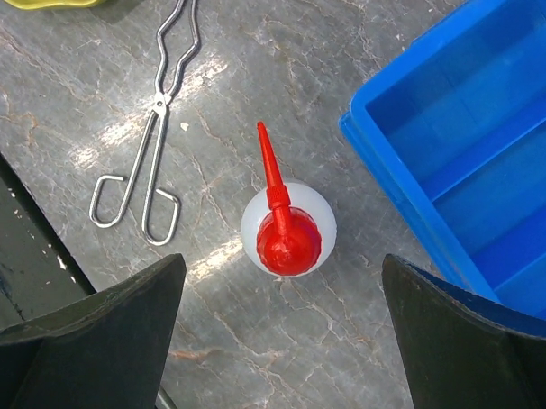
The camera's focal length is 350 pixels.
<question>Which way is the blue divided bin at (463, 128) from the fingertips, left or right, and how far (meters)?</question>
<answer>0.152 m to the right.</answer>
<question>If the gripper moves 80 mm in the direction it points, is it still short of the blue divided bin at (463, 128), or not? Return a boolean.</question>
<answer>True</answer>
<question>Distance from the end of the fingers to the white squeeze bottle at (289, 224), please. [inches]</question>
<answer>Approximately 0.9 in.</answer>
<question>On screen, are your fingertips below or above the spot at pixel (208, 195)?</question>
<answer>Below.</answer>
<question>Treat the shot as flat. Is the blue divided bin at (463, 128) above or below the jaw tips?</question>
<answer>Above.</answer>
